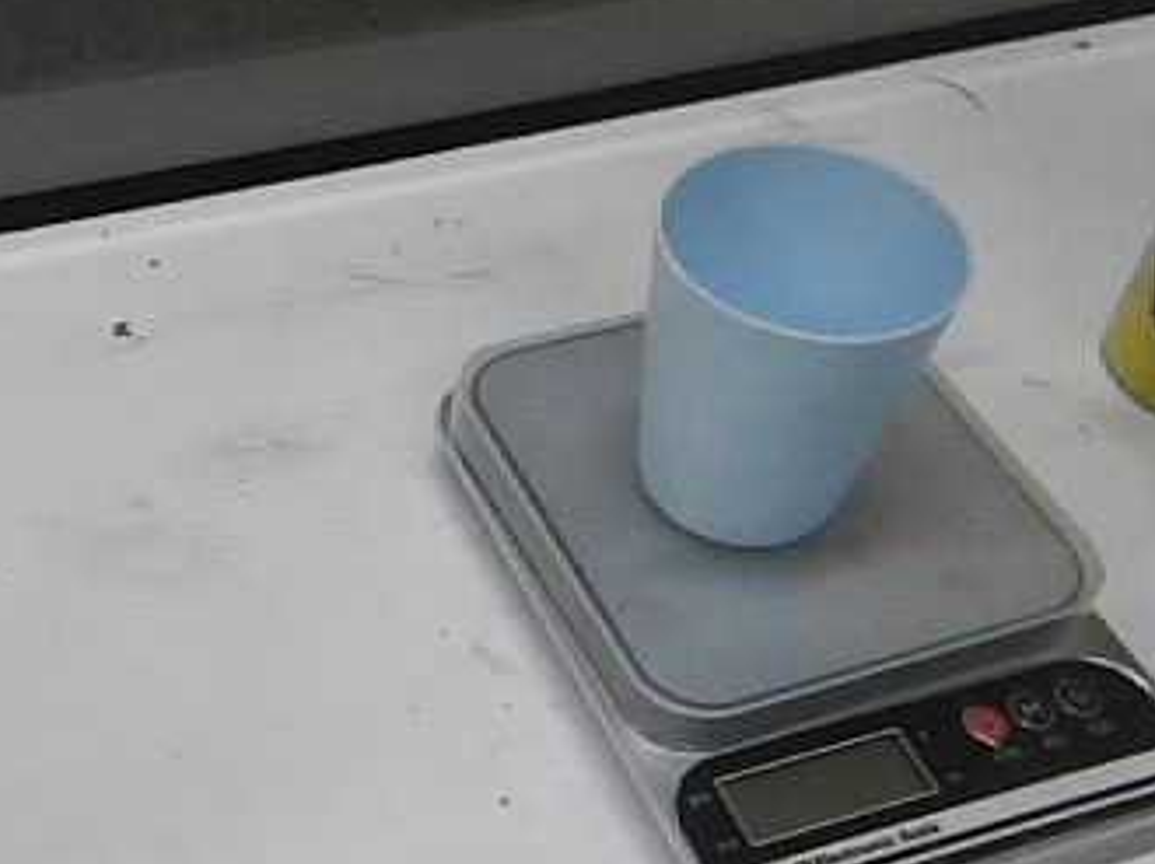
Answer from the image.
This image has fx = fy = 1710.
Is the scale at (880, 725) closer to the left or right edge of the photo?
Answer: right
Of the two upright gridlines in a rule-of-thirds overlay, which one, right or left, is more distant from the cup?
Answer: left
